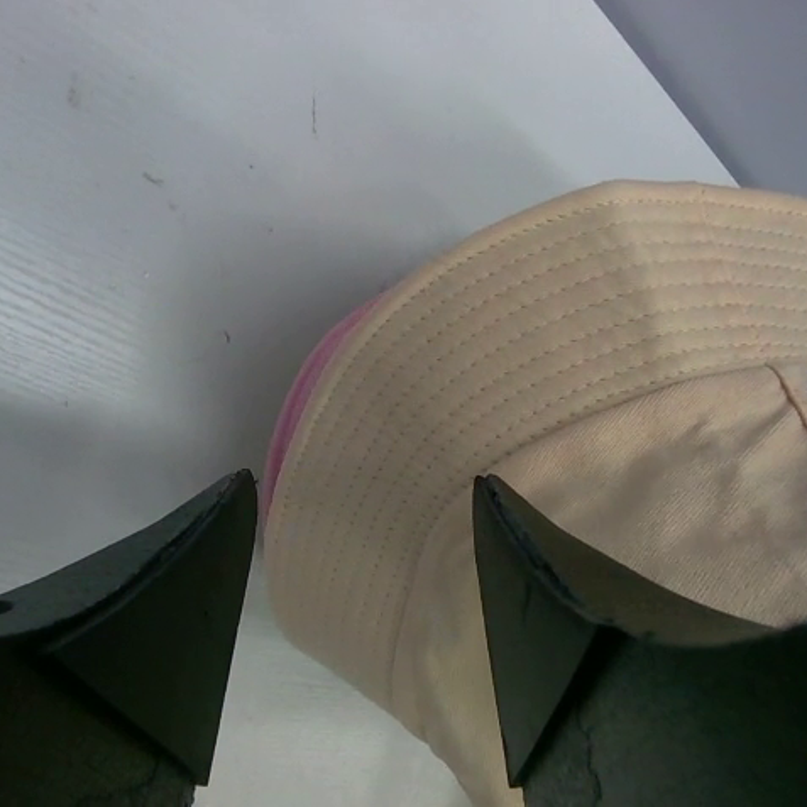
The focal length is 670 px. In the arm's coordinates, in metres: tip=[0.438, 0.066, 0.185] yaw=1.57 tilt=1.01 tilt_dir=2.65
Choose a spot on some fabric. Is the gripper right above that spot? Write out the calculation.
Fabric: pixel (691, 366)
Spot straight below the gripper: (148, 433)
Gap right in the picture ≈ 0.093 m
Gap up in the picture ≈ 0.028 m
Picture right, in the arm's axes = (cos(yaw), sin(yaw)) = (cos(1.57), sin(1.57)) = (0.001, 1.000)
Picture up, in the arm's axes = (-sin(yaw), cos(yaw)) = (-1.000, 0.001)
Move = gap right × picture right + gap up × picture up = 0.093 × (0.001, 1.000) + 0.028 × (-1.000, 0.001) = (-0.028, 0.093) m
New position = tip + move = (0.438, 0.066) + (-0.028, 0.093) = (0.410, 0.159) m
Distance to move = √((-0.028)² + 0.093²) = 0.097 m
Lined up (within 0.02 m)? 0.097 ≥ 0.02, so no
